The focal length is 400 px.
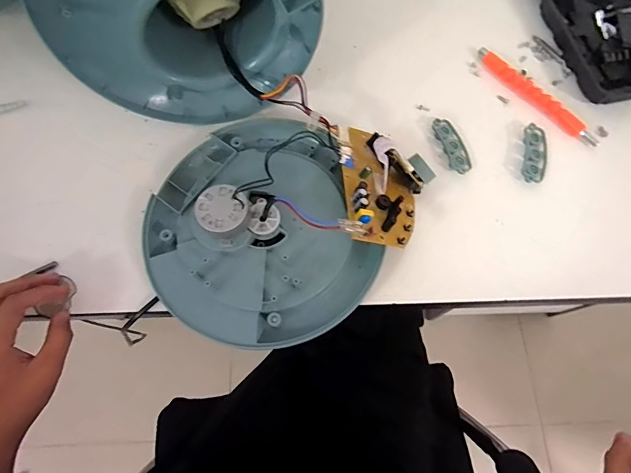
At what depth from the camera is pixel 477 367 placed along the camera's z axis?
1068 millimetres

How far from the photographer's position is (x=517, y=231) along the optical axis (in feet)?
1.385

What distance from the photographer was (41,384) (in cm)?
36.6

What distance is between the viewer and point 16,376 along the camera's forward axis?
35.4 cm

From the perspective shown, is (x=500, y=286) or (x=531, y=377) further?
(x=531, y=377)

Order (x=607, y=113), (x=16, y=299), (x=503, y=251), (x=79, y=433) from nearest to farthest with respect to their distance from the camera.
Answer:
(x=16, y=299)
(x=503, y=251)
(x=607, y=113)
(x=79, y=433)

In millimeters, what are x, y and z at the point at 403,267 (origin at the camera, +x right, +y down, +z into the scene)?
(89, 31, 404)

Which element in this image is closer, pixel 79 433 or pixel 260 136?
pixel 260 136

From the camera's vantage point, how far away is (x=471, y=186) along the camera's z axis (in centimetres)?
43.3

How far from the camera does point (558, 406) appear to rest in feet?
3.226

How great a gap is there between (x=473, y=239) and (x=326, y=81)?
0.252 metres

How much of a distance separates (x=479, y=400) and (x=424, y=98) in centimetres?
84.8

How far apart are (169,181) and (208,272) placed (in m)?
0.119

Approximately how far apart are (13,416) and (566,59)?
0.680 m

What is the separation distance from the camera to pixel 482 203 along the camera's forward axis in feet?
1.404

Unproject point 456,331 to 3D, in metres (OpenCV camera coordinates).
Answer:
(0.385, 0.260, 1.104)

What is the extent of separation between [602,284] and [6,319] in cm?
58.7

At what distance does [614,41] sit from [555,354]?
0.816 metres

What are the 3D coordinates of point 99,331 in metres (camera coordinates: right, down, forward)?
(-0.526, 0.231, 0.982)

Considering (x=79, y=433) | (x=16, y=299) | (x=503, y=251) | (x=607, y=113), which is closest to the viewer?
(x=16, y=299)

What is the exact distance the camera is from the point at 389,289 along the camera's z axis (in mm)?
399

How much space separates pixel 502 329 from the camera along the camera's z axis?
1092 mm
